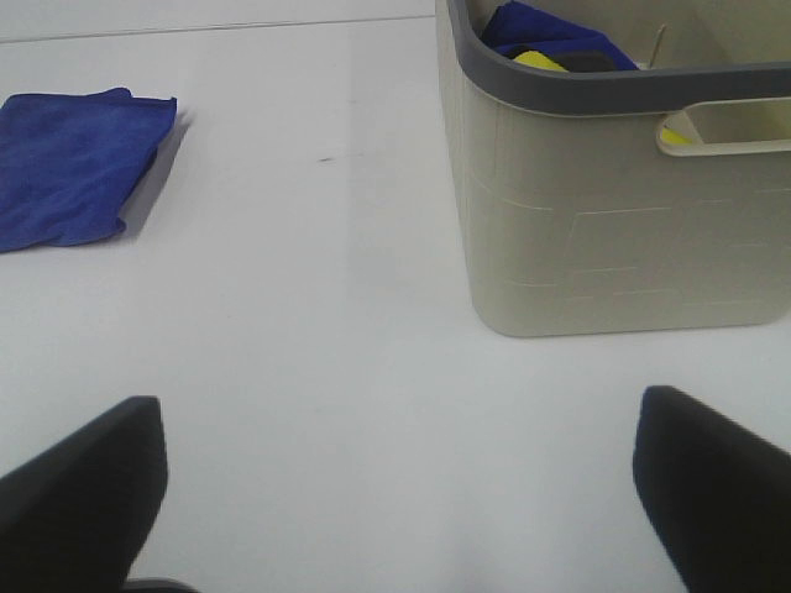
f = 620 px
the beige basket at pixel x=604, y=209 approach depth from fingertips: 20.2 centimetres.
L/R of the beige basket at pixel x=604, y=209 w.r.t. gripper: Right.
